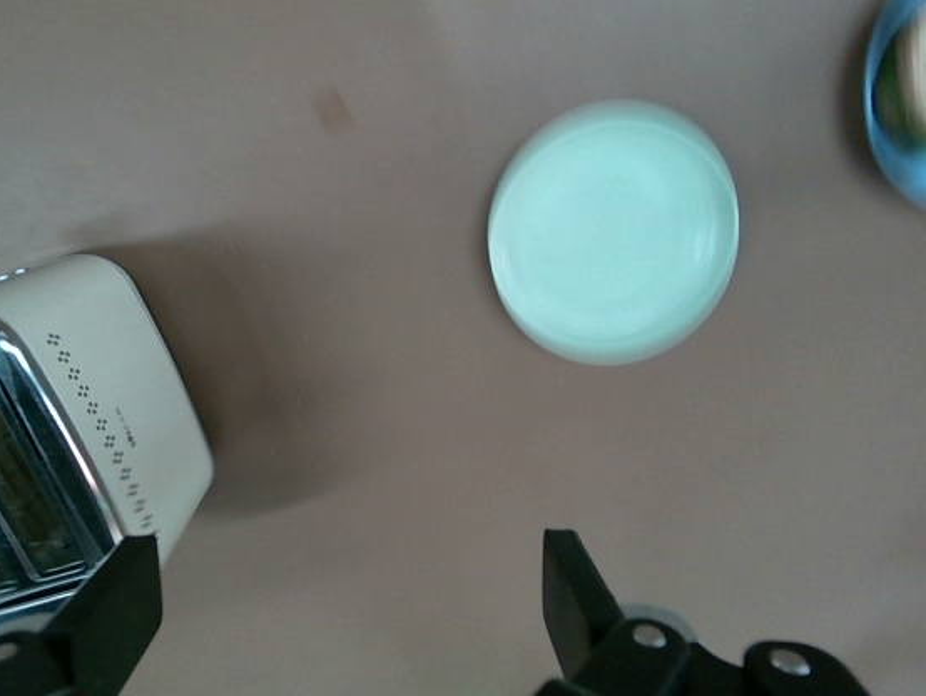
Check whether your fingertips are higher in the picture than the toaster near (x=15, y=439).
No.

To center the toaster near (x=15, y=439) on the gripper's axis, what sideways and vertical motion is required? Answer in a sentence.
The gripper should go 23.7 cm left and 4.9 cm down.

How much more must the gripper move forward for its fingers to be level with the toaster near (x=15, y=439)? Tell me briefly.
Still 24.9 cm.

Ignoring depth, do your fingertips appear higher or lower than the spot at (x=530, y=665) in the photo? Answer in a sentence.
In the photo, the fingertips appear higher than the spot at (x=530, y=665).

